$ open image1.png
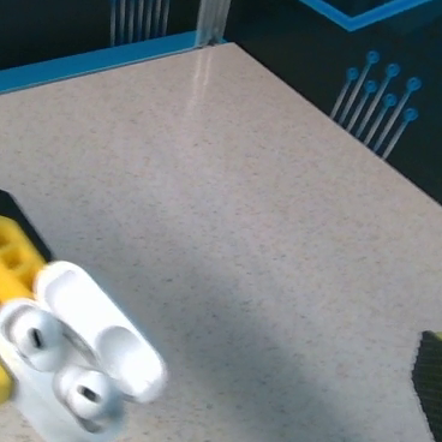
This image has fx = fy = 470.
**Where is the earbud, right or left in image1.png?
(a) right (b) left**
b

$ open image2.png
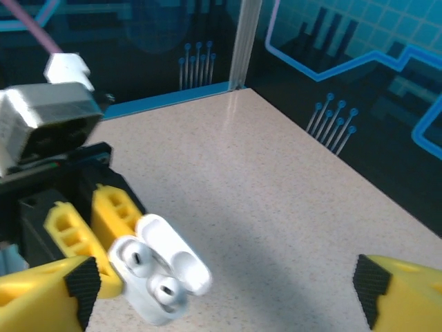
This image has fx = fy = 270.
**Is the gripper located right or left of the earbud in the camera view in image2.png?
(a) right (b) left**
a

